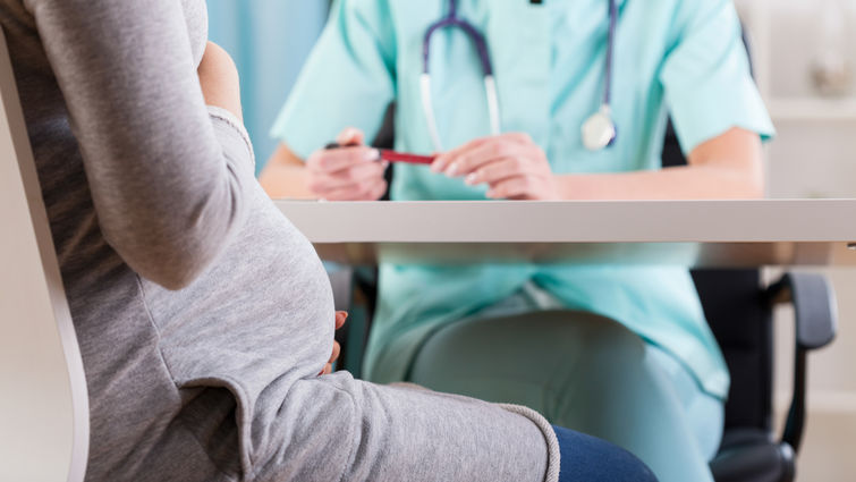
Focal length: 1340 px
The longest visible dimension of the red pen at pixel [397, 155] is 13 cm.
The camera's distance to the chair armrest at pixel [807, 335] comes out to 176 cm.
